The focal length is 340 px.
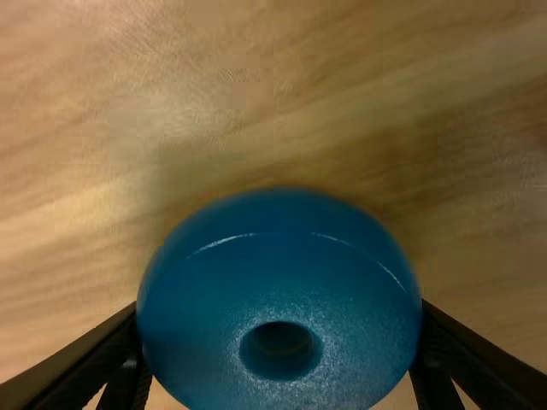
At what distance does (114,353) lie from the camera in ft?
0.206

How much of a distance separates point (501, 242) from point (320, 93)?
0.222 feet

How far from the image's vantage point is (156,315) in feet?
0.243

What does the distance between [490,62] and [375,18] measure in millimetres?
29

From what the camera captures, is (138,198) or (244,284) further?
(138,198)

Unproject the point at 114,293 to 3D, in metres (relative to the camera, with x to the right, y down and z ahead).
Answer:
(-0.050, 0.028, 0.102)

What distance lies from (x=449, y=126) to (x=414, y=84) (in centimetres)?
1.4

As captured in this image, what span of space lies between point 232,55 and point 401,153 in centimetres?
4.7

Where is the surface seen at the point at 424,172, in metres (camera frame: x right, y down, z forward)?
(0.038, -0.008, 0.087)

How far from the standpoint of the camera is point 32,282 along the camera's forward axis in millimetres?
101

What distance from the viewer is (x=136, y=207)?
3.58 inches

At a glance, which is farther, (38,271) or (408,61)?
(38,271)

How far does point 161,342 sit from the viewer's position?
0.245ft

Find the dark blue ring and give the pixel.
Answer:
(279, 269)

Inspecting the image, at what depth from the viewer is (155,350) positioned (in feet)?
0.247

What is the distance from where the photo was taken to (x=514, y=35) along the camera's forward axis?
7.3 centimetres

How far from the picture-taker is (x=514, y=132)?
8.2 cm
